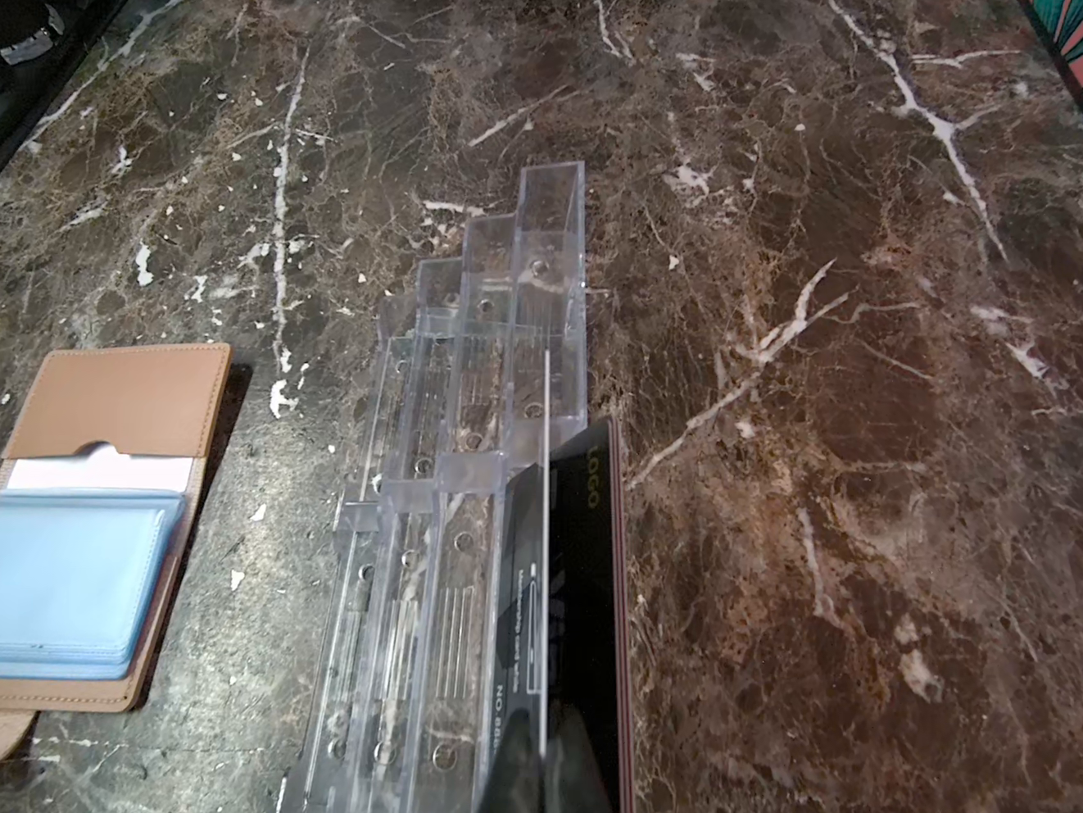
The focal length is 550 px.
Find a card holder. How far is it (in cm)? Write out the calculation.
Pixel: (43, 585)
Edges: (40, 679), (46, 490)
Apparent span = sqrt((46 - 40)^2 + (679 - 490)^2) = 189 px
Actual span ≈ 8.0 cm
Depth = focal length * actual span / apparent span = 550 * 8.0 / 189 = 23.3 cm
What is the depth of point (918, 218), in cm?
31.0
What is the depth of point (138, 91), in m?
0.408
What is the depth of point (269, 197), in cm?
34.8
